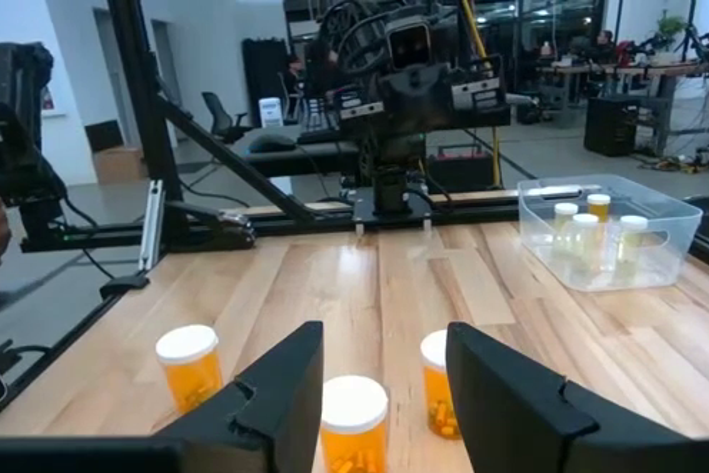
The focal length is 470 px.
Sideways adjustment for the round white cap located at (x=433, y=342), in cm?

For the round white cap located at (x=433, y=342): 4.7 centimeters right.

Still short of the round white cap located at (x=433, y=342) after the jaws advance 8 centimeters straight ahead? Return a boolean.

true

